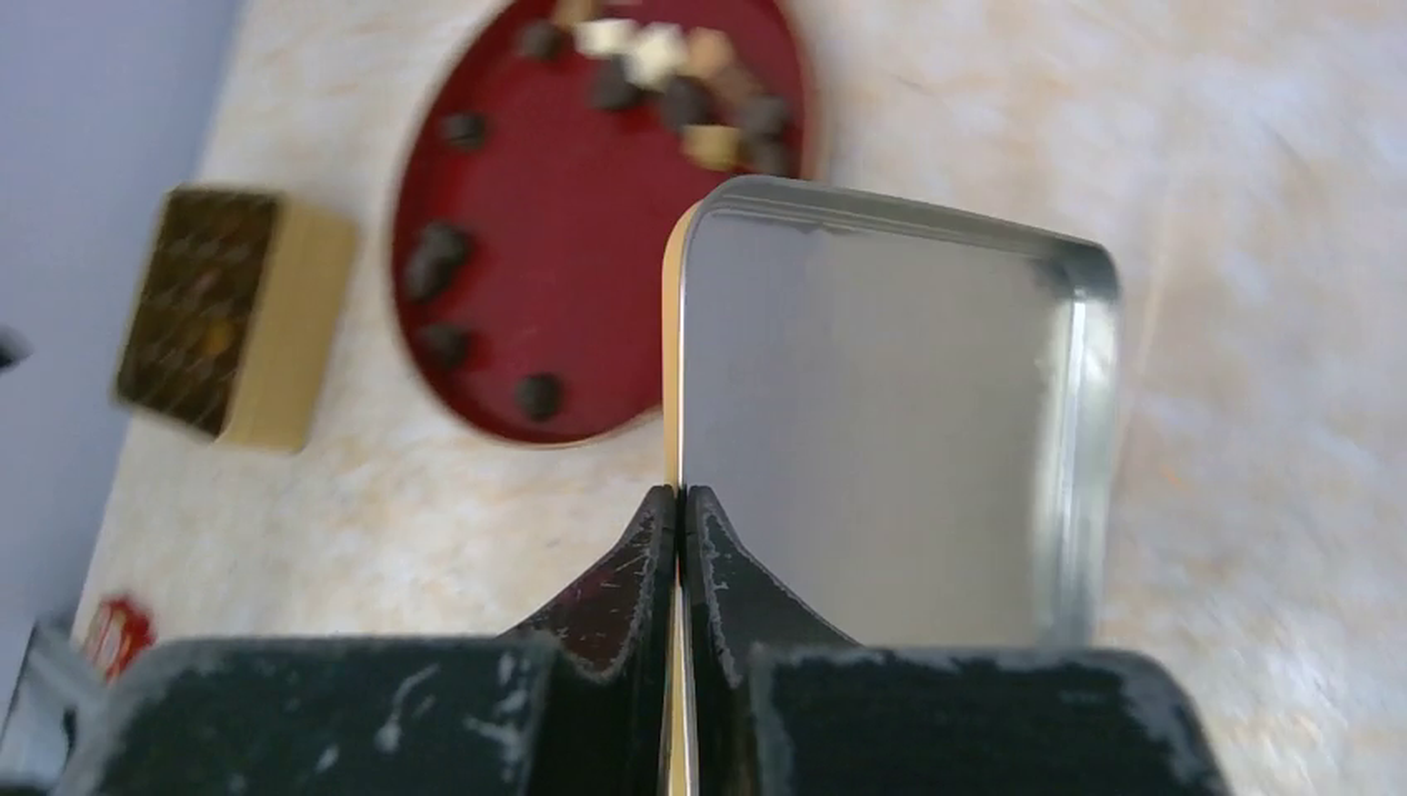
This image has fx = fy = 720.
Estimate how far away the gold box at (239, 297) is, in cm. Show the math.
True size ≈ 17.5 cm
Edges: (203, 432), (268, 191)
Apparent size = √((268 − 203)² + (432 − 191)²) = 250 px
Distance from the camera = focal length × true size ÷ apparent size = 720 × 17.5 ÷ 250 = 50.4 cm
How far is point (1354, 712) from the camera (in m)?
0.234
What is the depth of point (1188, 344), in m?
0.273
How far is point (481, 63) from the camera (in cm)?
47.5
